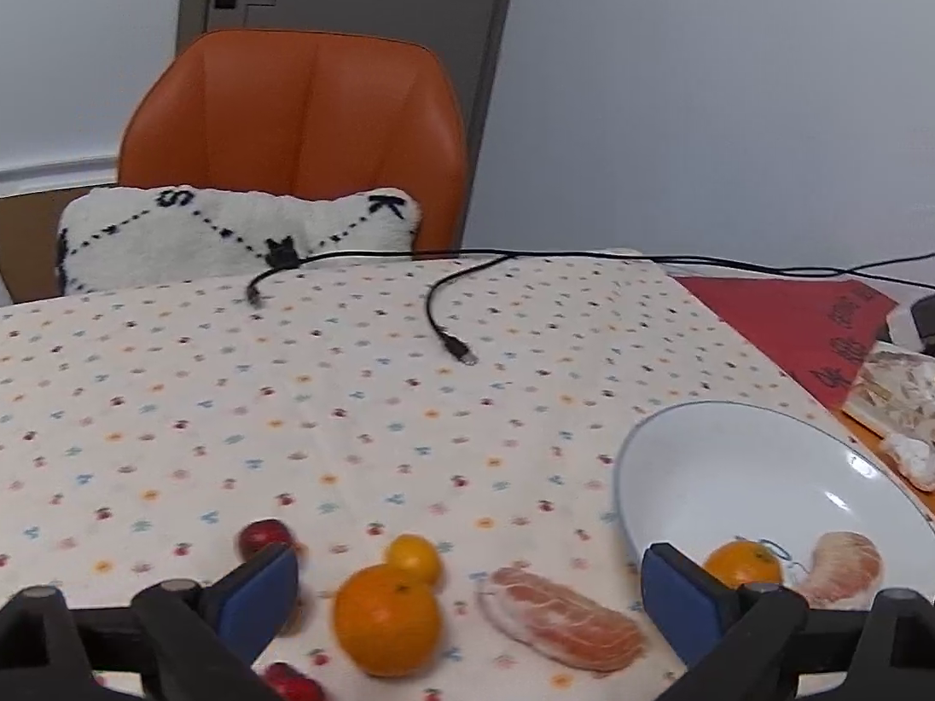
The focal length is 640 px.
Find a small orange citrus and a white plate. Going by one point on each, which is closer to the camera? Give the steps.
Small orange citrus: pixel (386, 616), depth ≈ 21.3 cm
White plate: pixel (703, 473), depth ≈ 33.9 cm
Depths: 21.3 < 33.9
Answer: small orange citrus
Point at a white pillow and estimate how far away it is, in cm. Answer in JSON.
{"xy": [120, 234], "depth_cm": 66.9}
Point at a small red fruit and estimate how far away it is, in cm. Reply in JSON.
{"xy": [291, 677], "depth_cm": 19.5}
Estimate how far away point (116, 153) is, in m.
1.33
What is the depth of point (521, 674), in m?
0.24
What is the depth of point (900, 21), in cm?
67.2
